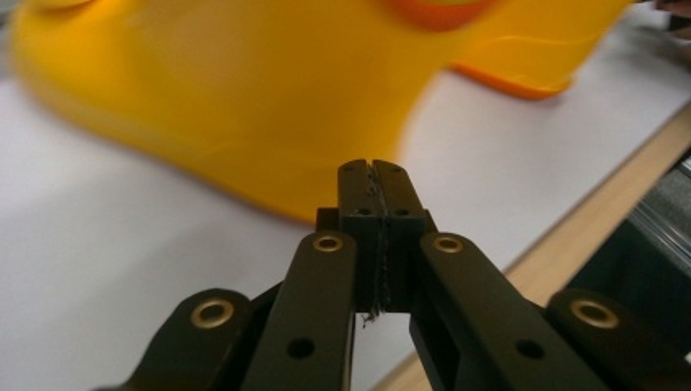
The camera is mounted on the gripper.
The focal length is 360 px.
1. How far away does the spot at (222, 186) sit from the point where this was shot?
around 0.171 m
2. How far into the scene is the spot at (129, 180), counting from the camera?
around 0.166 m
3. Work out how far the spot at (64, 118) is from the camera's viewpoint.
around 0.176 m
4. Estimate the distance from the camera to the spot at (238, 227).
around 0.165 m
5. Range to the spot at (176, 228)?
around 0.159 m
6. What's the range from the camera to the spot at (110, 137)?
around 0.175 m
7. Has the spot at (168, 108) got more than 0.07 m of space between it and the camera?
yes
